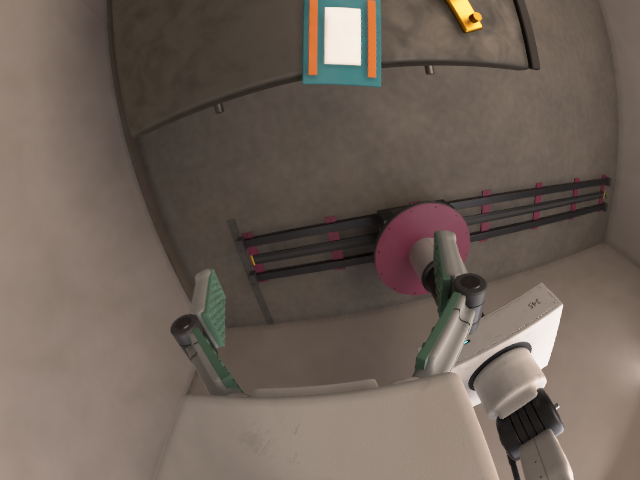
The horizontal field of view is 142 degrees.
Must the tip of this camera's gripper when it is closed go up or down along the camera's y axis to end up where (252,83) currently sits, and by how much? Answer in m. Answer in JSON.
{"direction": "up", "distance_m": 0.280}

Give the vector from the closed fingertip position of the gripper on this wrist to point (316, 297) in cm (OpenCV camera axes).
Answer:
(-2.3, 32.7, 136.7)

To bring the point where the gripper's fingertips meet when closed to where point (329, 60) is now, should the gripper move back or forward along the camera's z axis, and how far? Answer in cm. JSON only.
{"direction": "forward", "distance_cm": 19.0}

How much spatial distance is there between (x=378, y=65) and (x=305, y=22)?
142 millimetres

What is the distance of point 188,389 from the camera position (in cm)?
118.6

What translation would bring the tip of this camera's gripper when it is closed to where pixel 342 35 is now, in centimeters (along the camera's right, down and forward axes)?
(3.4, -34.8, 17.0)

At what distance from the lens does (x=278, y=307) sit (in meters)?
1.56

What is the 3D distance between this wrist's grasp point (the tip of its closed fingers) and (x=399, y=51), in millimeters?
405

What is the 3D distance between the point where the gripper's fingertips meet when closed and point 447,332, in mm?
91

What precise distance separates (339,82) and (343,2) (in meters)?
0.15

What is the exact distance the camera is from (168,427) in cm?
91.1

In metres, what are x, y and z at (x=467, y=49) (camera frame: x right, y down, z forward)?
(0.269, -0.348, 0.328)

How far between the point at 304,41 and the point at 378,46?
12.2cm

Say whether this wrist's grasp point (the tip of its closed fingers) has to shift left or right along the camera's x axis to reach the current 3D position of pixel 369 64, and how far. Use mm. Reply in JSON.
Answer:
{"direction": "right", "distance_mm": 78}

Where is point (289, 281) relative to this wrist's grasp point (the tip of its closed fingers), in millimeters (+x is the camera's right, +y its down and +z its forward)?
(-178, 223, 1318)

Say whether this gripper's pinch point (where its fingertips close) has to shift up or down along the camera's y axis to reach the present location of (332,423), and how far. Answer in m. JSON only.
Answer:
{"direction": "down", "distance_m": 0.023}

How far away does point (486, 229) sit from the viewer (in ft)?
4.30

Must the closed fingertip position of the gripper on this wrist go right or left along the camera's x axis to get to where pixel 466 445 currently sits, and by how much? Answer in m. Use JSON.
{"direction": "right", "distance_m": 0.027}

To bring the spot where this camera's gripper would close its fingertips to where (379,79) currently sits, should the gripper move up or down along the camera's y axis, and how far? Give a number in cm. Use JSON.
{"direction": "up", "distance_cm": 28.1}

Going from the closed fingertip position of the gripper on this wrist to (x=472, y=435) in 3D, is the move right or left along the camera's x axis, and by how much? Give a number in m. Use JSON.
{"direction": "right", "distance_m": 0.029}
